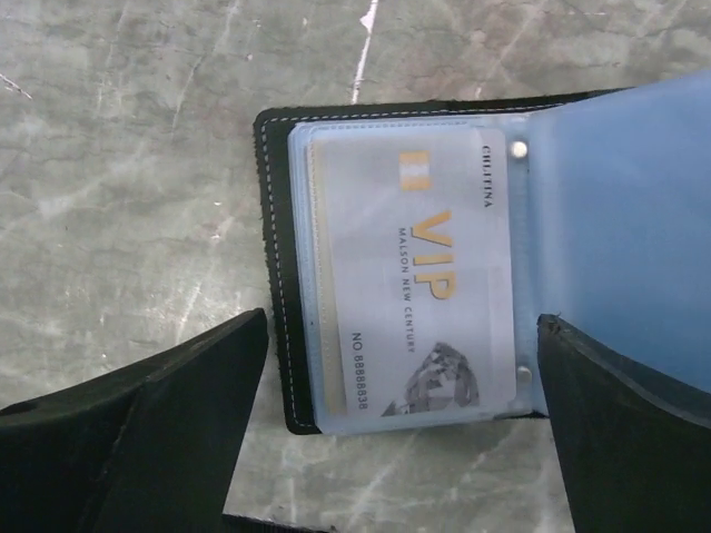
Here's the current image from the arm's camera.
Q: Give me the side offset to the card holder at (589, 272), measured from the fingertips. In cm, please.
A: Right by 5.7 centimeters.
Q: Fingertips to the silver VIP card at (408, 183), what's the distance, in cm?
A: Approx. 4.3 centimeters.
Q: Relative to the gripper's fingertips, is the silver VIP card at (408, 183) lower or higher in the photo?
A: Higher.
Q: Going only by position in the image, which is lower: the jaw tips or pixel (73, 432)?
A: Pixel (73, 432).
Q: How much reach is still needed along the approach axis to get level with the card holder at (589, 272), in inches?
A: Approx. 0.3 inches.
